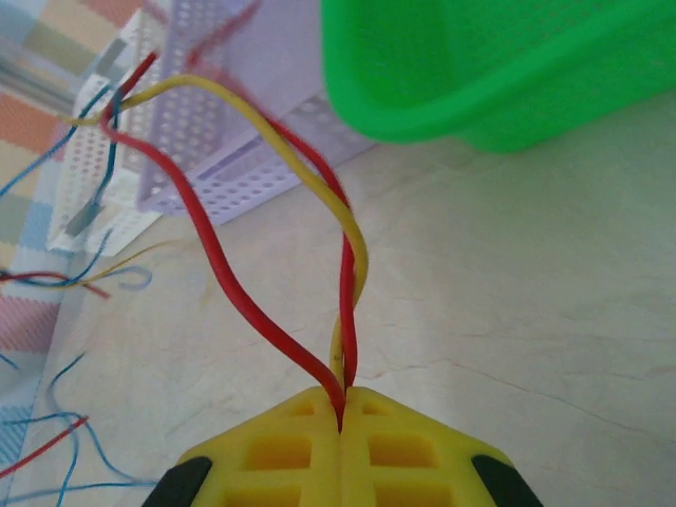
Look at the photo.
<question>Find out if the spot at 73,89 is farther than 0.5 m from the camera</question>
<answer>yes</answer>
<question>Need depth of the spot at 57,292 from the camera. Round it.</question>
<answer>0.75 m</answer>
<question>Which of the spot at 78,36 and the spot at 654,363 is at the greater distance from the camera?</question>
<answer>the spot at 78,36</answer>
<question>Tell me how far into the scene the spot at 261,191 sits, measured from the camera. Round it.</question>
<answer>0.36 m</answer>
